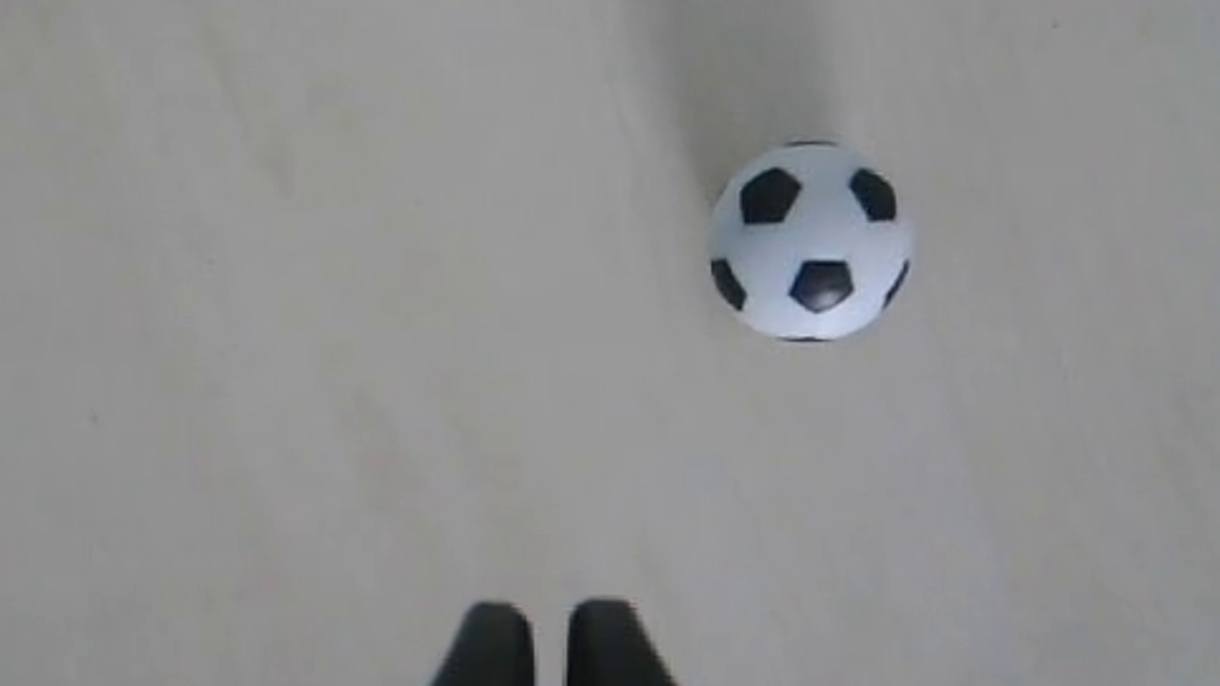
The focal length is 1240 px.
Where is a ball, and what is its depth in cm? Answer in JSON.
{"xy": [811, 239], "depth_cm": 20.7}
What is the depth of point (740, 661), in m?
0.243
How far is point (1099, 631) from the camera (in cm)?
24.2
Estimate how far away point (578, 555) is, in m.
0.243
